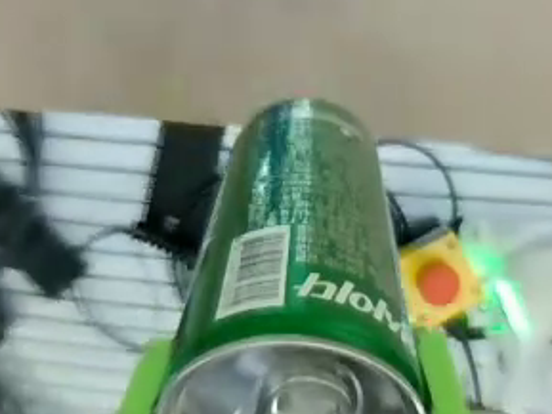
What's the depth of the green can @ (293, 248) in this frame, in inches? Answer in a sentence.

The scene depth at the green can @ (293, 248) is 5.1 inches.

How far away from the viewer does the surface at (361, 262) sit, in inches? Answer in a sentence.

The camera sees the surface at (361, 262) at a depth of 5.1 inches.

how far is the green can @ (293, 248) from the surface at (132, 338) in real life
Measure in inches. Answer in a sentence.

The segment joining the surface at (132, 338) and the green can @ (293, 248) has a length of 25.2 inches.

The surface at (132, 338) is less than 10 inches from camera, true? Answer yes or no.

no

Checking: how far is the surface at (472, 361) from my camera right now, in inches? Answer in a sentence.

The surface at (472, 361) sits 27.7 inches from the camera.

Could you work out the distance between the surface at (203, 82) and the surface at (472, 361), in inches? Answer in a sentence.

Between the surface at (203, 82) and the surface at (472, 361), the distance is 16.8 inches.

So how far away from us is the surface at (10, 222) in this picture, in inches? Answer in a sentence.

The z-distance from the camera to the surface at (10, 222) is 26.0 inches.

